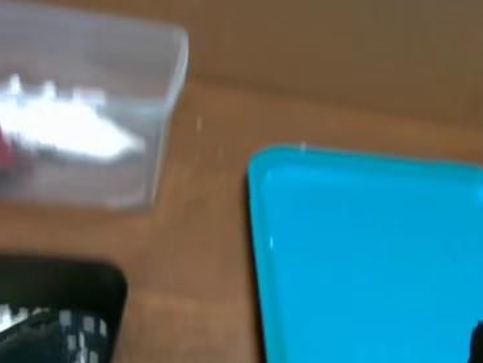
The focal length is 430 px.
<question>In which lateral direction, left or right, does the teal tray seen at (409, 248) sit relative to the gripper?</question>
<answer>Looks like right.</answer>
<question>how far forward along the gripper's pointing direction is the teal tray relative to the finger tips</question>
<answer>Something like 23.7 cm.</answer>
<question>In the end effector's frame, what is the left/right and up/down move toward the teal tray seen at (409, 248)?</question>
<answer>Move the gripper 12.1 cm to the right and 14.0 cm down.</answer>
